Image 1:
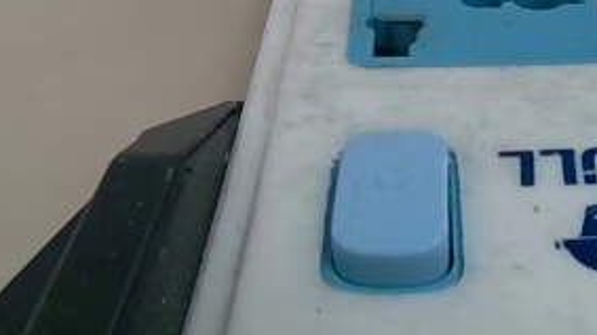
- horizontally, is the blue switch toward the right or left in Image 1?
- Right
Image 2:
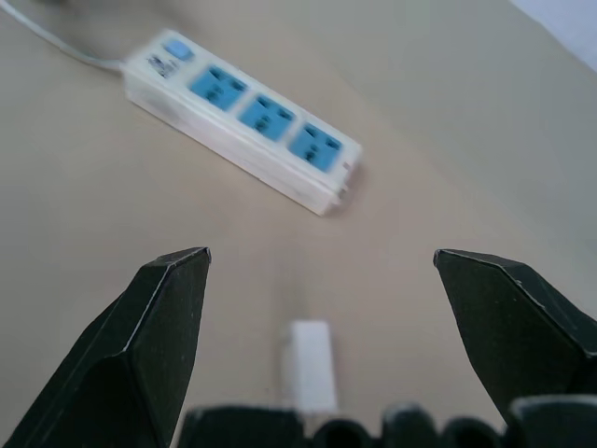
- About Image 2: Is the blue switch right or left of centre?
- Left
